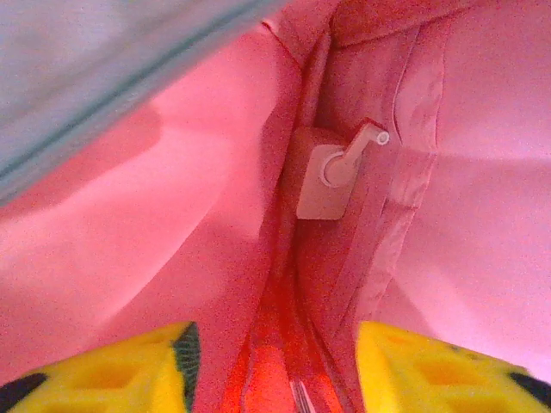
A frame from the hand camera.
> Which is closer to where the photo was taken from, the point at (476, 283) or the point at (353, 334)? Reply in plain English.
The point at (476, 283).
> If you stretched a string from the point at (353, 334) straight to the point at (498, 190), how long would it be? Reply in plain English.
I get 15.7 centimeters.
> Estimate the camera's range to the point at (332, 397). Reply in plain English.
Somewhere near 26.2 centimeters.
